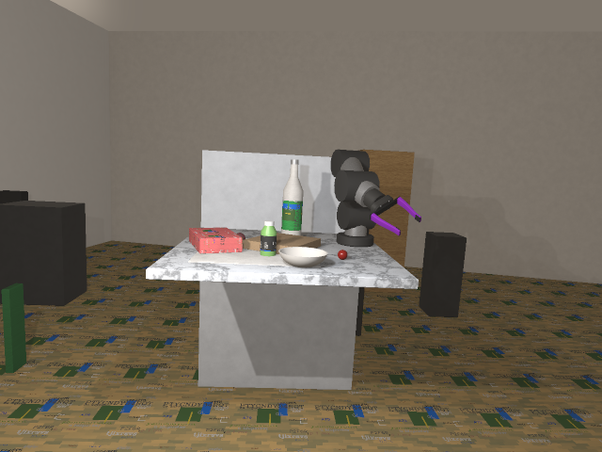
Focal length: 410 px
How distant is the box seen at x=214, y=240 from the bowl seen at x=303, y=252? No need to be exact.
0.3 metres

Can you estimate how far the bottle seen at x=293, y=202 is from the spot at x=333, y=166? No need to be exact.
0.2 metres

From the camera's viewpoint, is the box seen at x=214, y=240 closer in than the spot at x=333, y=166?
yes

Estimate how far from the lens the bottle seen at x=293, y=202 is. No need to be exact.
1.5 metres

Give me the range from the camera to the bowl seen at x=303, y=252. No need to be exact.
1.2 metres

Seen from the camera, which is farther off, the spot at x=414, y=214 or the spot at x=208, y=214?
the spot at x=208, y=214

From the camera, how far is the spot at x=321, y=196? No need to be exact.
1.9 metres

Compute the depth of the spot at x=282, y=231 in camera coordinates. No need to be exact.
1.6 metres

